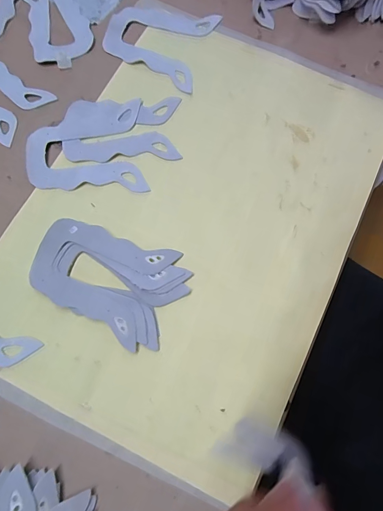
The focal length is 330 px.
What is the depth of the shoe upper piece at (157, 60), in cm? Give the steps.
Edge pixels: (103, 40), (192, 76)
Actual size: about 11.4 cm
Size in pixels = sqrt((192 - 103)^2 + (76 - 40)^2) = 96 px
Depth = focal length * actual size / size in pixels = 330 * 11.4 / 96 = 39.2 cm
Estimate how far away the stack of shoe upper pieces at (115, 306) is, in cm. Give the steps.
Edge pixels: (55, 222), (187, 295)
Actual size: about 14.5 cm
Size in pixels = sqrt((187 - 55)^2 + (295 - 222)^2) = 151 px
Depth = focal length * actual size / size in pixels = 330 * 14.5 / 151 = 31.7 cm
